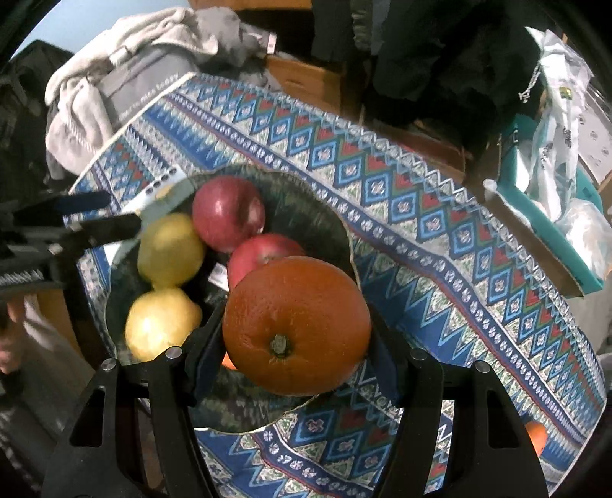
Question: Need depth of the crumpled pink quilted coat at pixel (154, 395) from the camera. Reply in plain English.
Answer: The camera can't see the crumpled pink quilted coat from here.

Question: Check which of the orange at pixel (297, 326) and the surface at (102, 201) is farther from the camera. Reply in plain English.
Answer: It's the surface at (102, 201).

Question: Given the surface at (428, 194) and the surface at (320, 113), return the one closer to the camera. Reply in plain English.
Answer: Pretty sure it's the surface at (428, 194).

